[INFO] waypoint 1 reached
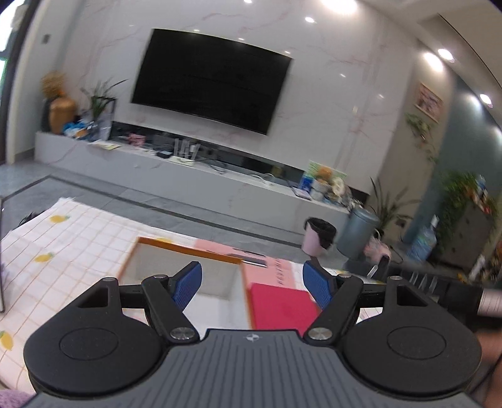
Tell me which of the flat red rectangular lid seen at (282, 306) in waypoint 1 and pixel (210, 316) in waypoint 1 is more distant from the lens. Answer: Pixel (210, 316) in waypoint 1.
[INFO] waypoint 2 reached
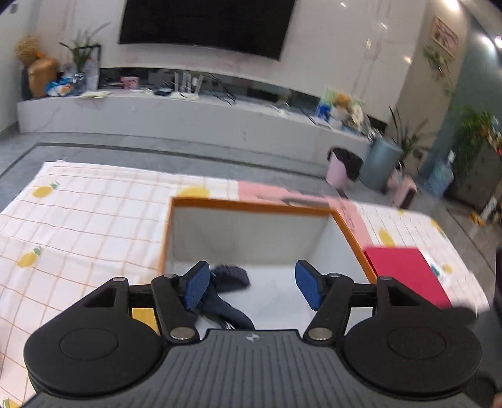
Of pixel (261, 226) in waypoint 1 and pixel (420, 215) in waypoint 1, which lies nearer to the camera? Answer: Pixel (261, 226) in waypoint 1.
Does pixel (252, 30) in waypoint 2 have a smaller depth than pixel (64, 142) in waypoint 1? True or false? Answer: True.
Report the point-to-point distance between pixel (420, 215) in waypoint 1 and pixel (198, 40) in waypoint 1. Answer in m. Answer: 2.87 meters.
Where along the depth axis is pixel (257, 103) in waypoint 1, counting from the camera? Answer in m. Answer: 1.67 meters.
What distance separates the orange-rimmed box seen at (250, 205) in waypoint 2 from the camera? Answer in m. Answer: 0.27 meters.
